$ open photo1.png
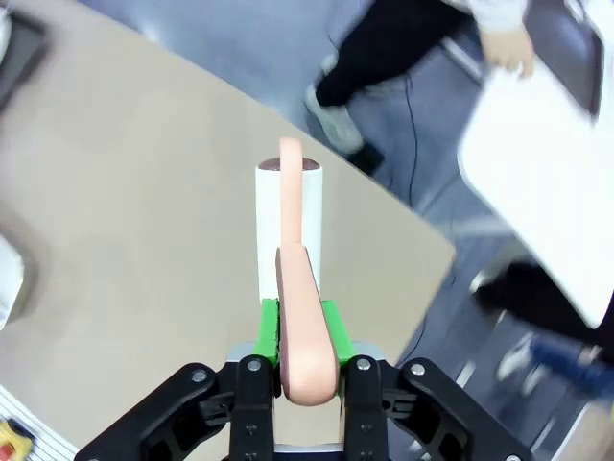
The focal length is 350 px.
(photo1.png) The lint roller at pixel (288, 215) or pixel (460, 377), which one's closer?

the lint roller at pixel (288, 215)

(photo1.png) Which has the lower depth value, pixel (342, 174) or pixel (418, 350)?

pixel (342, 174)

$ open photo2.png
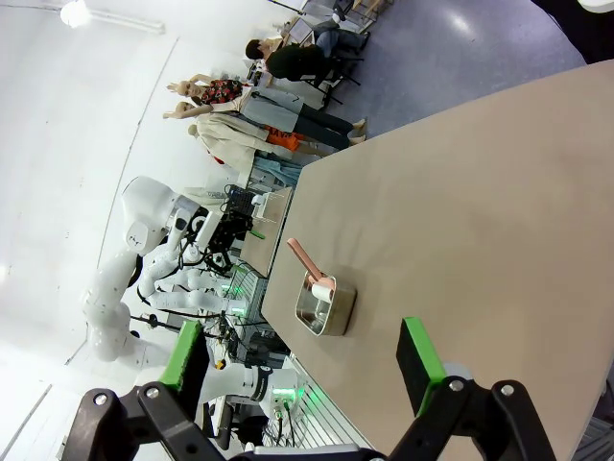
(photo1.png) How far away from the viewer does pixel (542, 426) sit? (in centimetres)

172.9cm

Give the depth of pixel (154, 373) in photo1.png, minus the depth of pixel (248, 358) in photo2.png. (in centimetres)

-169.2cm

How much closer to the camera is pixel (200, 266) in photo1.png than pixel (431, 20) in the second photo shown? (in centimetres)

194.9cm

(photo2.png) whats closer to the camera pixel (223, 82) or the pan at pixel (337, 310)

the pan at pixel (337, 310)

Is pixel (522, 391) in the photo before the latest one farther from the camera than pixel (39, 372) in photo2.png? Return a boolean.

false

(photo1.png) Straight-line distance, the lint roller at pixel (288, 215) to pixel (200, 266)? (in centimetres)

29.1cm

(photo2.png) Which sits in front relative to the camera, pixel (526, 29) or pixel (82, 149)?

pixel (526, 29)

